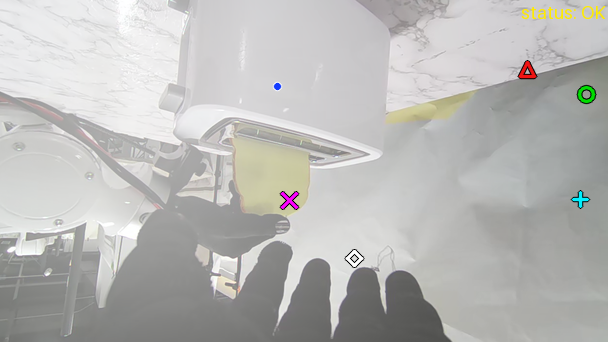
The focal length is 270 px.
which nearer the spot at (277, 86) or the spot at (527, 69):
The spot at (277, 86)
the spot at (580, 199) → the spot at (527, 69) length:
36.5 cm
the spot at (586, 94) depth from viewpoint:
59.8 cm
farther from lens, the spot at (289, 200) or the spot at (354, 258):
The spot at (354, 258)
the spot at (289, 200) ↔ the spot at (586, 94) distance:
73.5 cm
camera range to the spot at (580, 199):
56.9 cm
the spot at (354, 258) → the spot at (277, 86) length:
76.4 cm
